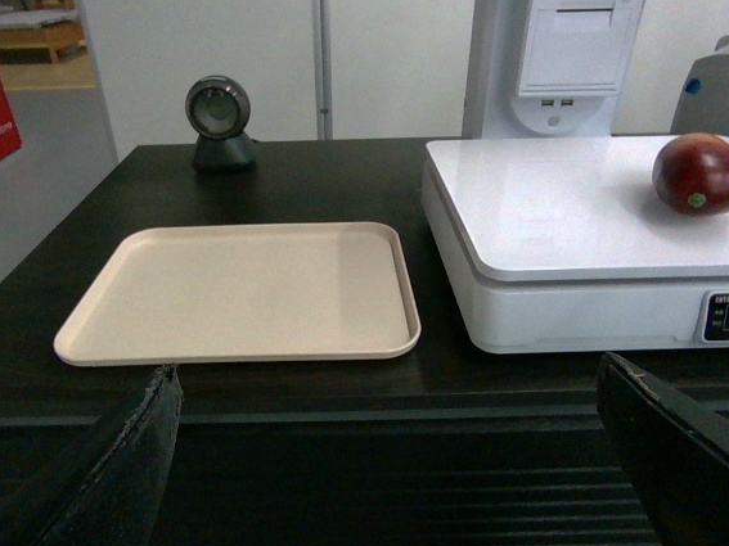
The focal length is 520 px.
Operator: Give the distance from the end effector fingertips to the mango @ <697, 172>.
A. 40.7 cm
B. 24.7 cm
C. 15.0 cm
D. 9.1 cm
Robot: A.
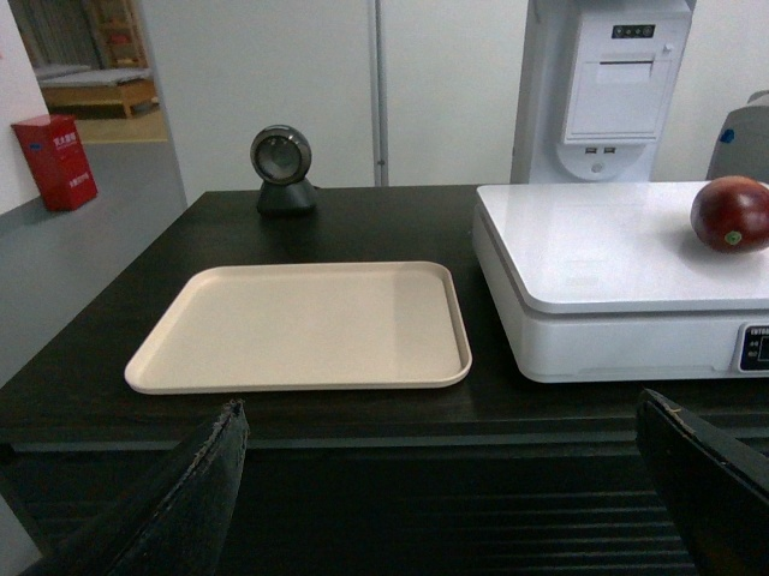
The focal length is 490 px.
Operator: Give the distance from the end effector fingertips to the dark red mango @ <732, 215>.
A. 40.3 cm
B. 60.2 cm
Robot: A.
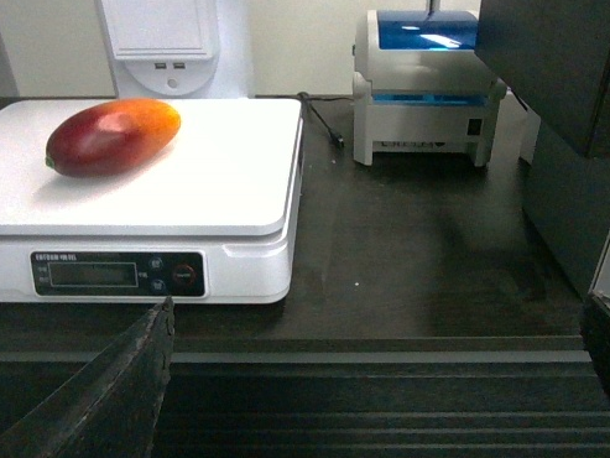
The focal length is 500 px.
Operator: Give the distance from the end effector fingertips to the mango.
A. 16.4 cm
B. 7.5 cm
C. 78.9 cm
D. 36.0 cm
Robot: D.
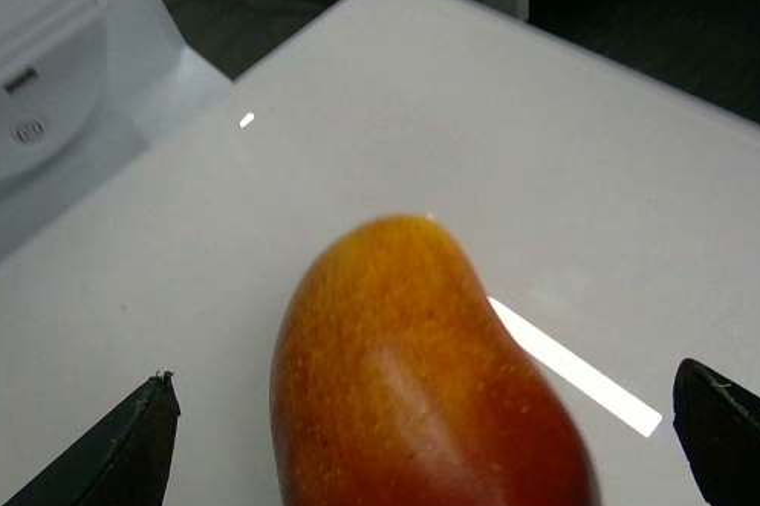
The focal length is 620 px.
Operator: Give the distance from the end effector fingertips to the mango.
Robot: 1.4 cm.
